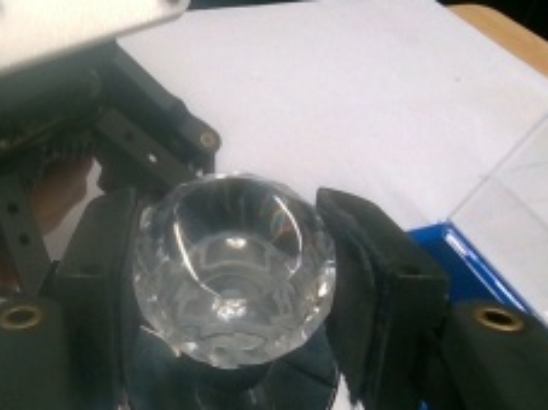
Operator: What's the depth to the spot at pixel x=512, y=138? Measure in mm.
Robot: ~419 millimeters
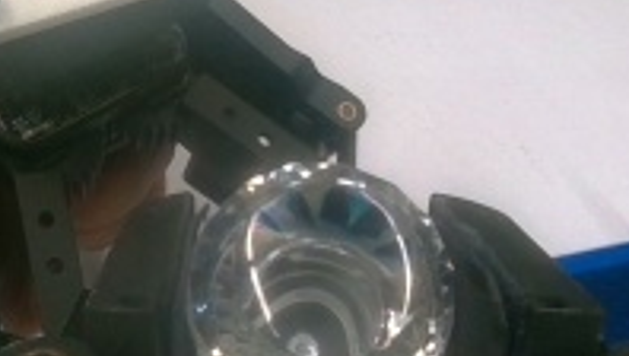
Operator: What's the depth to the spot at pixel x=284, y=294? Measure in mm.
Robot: ~92 millimeters
